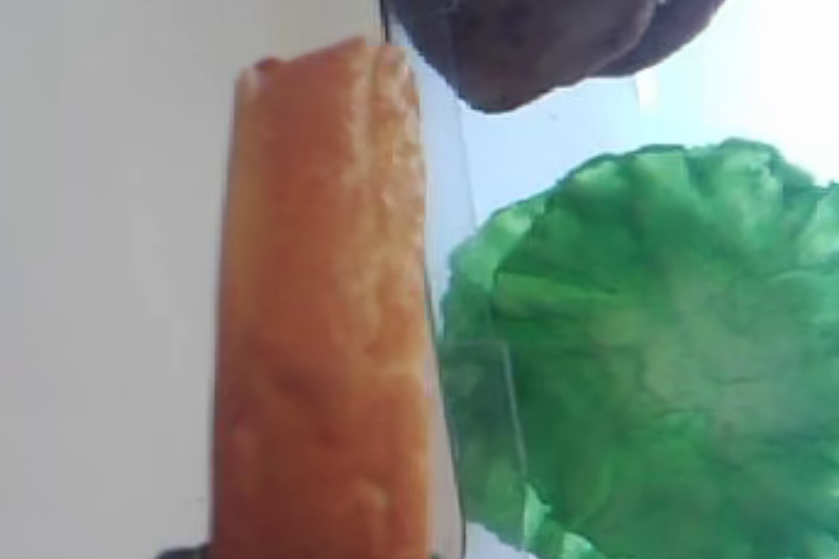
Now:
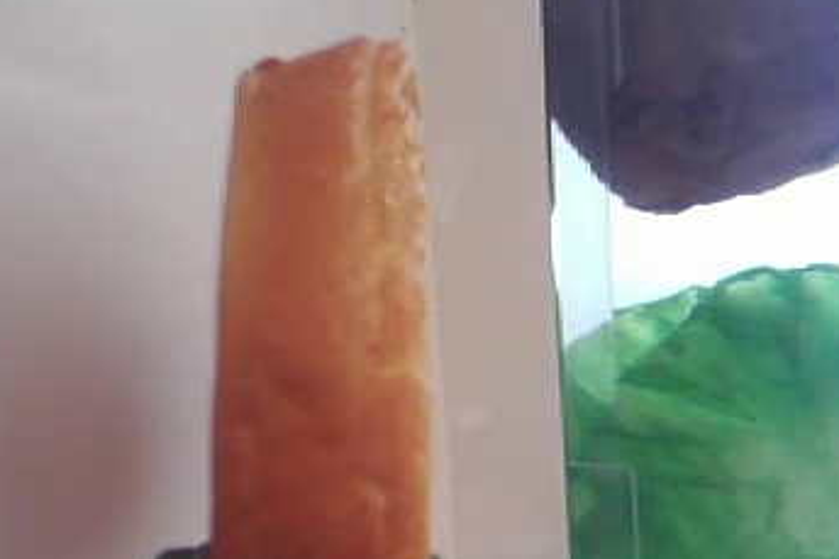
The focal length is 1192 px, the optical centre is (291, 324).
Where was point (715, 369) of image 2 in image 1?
[576, 250]
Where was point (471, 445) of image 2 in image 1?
hidden
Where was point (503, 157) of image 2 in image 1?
hidden
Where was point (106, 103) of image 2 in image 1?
out of view
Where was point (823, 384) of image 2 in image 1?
[664, 252]
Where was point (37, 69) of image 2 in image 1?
out of view
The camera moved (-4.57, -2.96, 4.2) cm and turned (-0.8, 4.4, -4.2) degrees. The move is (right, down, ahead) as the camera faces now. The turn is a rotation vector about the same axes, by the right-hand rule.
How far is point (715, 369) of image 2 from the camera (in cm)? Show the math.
Match in image 1: (576, 250)
Lens distortion: small
Corrected for the turn = (576, 250) rotated by (0.8, -4.4, 4.2) degrees = (486, 252)
Disparity in x = 486 - 715 = -229 px
Pixels from centre = 486 - 291 = 195 px
Depth = (focal length * move right - pixels from centre * move ahead) / disparity = (1192 * (-4.57) - 195 * 4.2) / (-229) = (-5447.44 - 819) / (-229) = -6266.44 / (-229) = 27.4 cm
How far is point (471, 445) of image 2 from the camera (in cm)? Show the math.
Match in image 1: hidden, so can't triangulate
Depth by eye: about 25.9 cm
